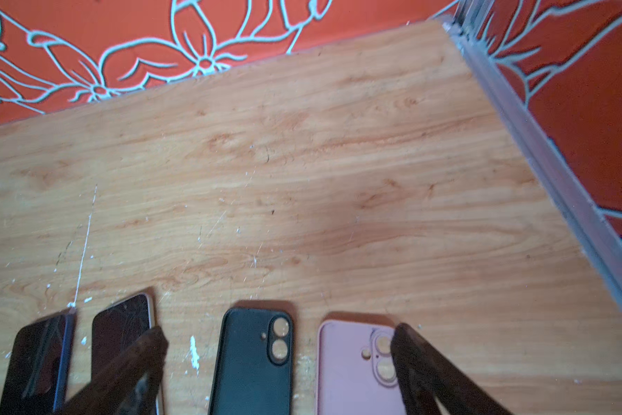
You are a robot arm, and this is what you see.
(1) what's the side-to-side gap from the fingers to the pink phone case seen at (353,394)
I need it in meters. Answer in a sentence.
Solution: The TCP must translate sideways to align with the pink phone case seen at (353,394), by 0.061 meters to the right.
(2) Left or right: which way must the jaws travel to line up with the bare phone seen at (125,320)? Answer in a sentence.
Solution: Aligning the TCP with the bare phone seen at (125,320) requires a shift to the left.
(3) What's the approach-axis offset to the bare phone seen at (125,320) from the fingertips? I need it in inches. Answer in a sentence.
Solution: For the fingertips to be even with the bare phone seen at (125,320), the arm must advance 4.4 inches.
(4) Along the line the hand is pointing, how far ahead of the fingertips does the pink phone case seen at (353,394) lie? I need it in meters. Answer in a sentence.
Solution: Depth-wise, along the approach, the pink phone case seen at (353,394) lies in front of the fingers by 0.049 meters.
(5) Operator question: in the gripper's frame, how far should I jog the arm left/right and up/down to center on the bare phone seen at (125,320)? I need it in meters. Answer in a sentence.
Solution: The alignment correction needed for the bare phone seen at (125,320) in the tool frame is 0.171 meters to the left and 0.132 meters down.
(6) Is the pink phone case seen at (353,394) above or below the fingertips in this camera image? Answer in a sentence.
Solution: In the camera image, the pink phone case seen at (353,394) is below the fingertips.
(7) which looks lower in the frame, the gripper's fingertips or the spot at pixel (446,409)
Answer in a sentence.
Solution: In the frame, the spot at pixel (446,409) appears lower than the gripper's fingertips.
